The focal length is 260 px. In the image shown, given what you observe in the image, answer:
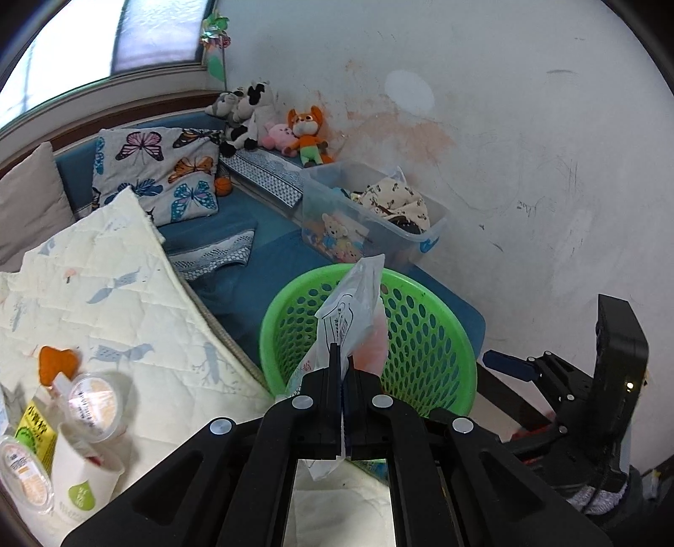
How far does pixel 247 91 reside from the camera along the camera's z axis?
2.881 feet

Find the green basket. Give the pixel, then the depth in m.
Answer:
(446, 336), 0.349 m

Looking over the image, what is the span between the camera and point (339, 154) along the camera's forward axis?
0.964m

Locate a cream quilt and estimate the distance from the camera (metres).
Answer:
[118,303], 0.240 metres

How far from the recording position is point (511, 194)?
63.3cm

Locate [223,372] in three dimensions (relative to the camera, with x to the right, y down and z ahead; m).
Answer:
(-0.110, 0.084, 0.226)

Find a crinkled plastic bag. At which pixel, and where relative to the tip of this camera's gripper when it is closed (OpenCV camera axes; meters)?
[354, 311], offset (0.009, -0.022, -0.001)

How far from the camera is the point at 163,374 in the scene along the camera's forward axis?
0.206 meters

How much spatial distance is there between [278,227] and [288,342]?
668 millimetres

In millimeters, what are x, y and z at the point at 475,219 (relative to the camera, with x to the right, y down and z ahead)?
(462, -220, 753)

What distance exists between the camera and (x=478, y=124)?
592 millimetres

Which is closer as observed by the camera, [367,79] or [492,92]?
[492,92]

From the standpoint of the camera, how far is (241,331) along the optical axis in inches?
23.64

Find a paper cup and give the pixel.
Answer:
(84,483)

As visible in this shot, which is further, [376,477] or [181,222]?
[181,222]

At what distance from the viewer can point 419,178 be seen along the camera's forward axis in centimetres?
81.5

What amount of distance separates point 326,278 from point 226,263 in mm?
490

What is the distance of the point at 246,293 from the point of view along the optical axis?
689 mm

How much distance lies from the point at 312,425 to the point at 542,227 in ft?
2.869

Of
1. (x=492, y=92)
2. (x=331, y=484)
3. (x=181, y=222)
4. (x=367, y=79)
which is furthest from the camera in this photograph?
(x=181, y=222)

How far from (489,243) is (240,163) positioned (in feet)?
3.490
